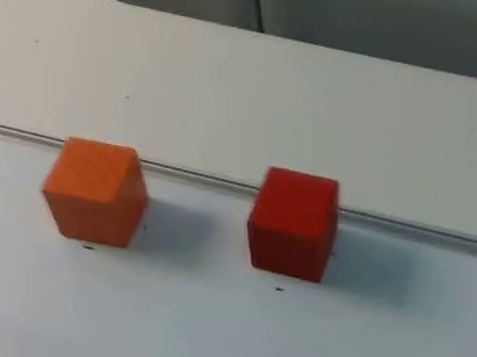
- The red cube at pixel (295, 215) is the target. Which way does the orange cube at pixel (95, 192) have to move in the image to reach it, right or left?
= right
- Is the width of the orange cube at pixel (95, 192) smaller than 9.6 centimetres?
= Yep
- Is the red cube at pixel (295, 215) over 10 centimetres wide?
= Nope
